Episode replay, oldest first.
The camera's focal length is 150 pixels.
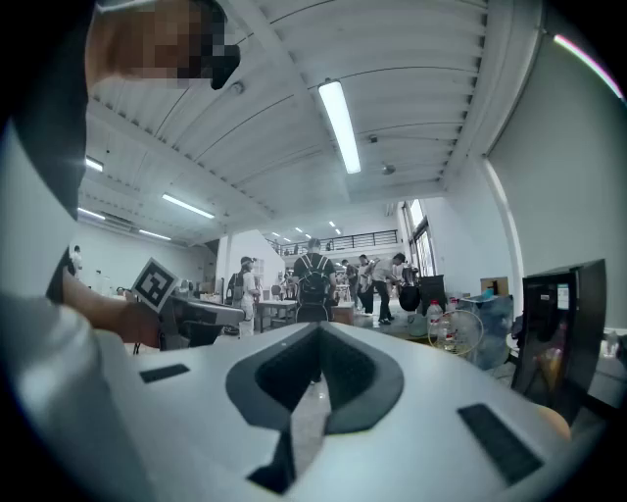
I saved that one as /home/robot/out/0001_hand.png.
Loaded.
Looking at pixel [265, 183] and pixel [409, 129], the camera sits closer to pixel [409, 129].
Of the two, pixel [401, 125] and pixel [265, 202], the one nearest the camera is pixel [401, 125].
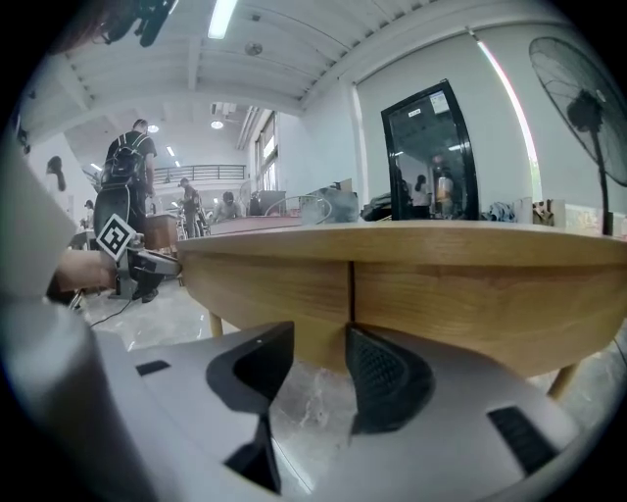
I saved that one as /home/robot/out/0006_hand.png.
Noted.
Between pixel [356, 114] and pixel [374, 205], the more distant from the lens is pixel [356, 114].
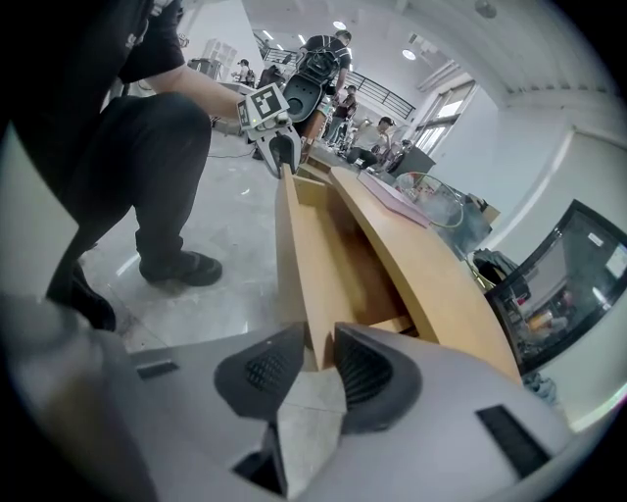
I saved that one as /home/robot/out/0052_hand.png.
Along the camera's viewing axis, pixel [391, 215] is 1ft out.
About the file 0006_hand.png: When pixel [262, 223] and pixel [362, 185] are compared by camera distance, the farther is pixel [362, 185].
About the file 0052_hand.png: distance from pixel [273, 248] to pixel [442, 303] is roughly 2ft
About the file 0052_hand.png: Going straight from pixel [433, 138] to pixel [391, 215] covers 17ft.
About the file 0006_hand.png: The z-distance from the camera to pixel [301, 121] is 8ft.
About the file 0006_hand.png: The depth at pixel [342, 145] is 6ft.
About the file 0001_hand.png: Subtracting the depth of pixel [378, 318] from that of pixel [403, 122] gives -5ft.
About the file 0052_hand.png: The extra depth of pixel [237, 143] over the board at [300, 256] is 5ft.
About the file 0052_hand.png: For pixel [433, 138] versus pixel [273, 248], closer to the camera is pixel [273, 248].
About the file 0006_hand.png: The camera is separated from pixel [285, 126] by 10ft.
